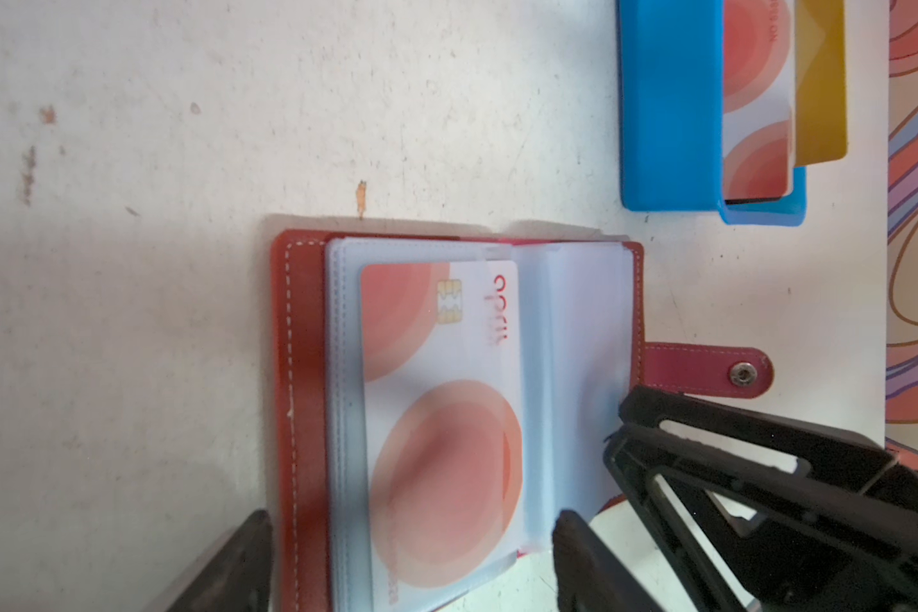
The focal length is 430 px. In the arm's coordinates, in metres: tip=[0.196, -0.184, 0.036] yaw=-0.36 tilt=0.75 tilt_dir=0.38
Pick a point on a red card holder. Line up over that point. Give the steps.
Red card holder: pixel (702, 371)
Going straight down, the gripper lands at: (371, 511)
Gap right in the picture ~ 0.151 m
Gap up in the picture ~ 0.021 m
Picture right, in the arm's axes = (cos(yaw), sin(yaw)) = (cos(-0.36), sin(-0.36)) = (0.936, -0.352)
Picture up, in the arm's axes = (-sin(yaw), cos(yaw)) = (0.352, 0.936)
Move = gap right * picture right + gap up * picture up = 0.151 * (0.936, -0.352) + 0.021 * (0.352, 0.936) = (0.149, -0.033) m
Goal = tip + move = (0.196, -0.184) + (0.149, -0.033) = (0.345, -0.217) m
Distance to move = sqrt(0.149**2 + (-0.033)**2) = 0.153 m
Lined up before the move (within 0.02 m)? 0.153 >= 0.02, so no
